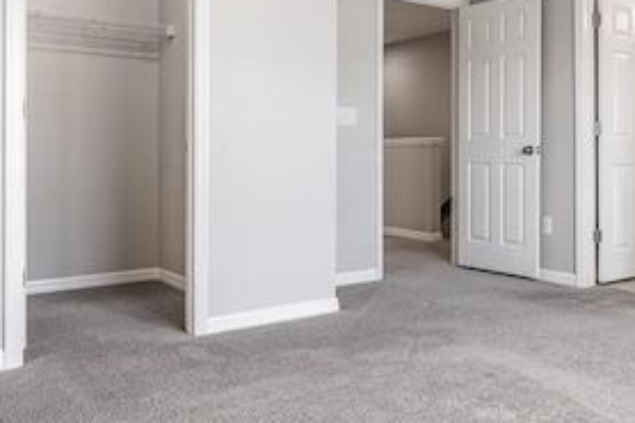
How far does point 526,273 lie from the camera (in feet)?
15.4

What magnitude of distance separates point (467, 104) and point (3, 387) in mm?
3589

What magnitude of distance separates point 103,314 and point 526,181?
283 cm

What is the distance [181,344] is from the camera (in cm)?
334

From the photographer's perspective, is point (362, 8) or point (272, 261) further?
point (362, 8)

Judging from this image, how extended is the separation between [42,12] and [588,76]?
3650 millimetres

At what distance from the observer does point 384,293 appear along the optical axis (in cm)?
431

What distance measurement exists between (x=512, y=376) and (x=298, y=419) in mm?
883

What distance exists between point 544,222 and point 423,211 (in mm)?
2540

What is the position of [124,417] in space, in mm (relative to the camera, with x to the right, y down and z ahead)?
(-611, 675, 2440)

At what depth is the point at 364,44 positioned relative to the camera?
473cm

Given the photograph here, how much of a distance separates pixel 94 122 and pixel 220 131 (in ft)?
5.98

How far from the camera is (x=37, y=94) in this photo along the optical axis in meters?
4.80

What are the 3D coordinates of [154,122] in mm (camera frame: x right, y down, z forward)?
(-1145, -674, 5171)

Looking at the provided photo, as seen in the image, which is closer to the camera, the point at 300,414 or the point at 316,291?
the point at 300,414

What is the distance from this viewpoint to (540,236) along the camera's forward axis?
4.62 metres

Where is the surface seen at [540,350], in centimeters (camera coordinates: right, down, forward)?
(102, 63, 293)

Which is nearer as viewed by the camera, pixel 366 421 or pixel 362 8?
pixel 366 421

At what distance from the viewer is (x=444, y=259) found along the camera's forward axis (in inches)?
223

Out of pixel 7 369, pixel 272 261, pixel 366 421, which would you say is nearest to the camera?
pixel 366 421

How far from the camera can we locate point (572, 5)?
4284 mm

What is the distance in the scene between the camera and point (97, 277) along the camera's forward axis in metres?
5.01

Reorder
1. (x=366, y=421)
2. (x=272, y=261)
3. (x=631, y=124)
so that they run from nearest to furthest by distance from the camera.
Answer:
(x=366, y=421)
(x=272, y=261)
(x=631, y=124)
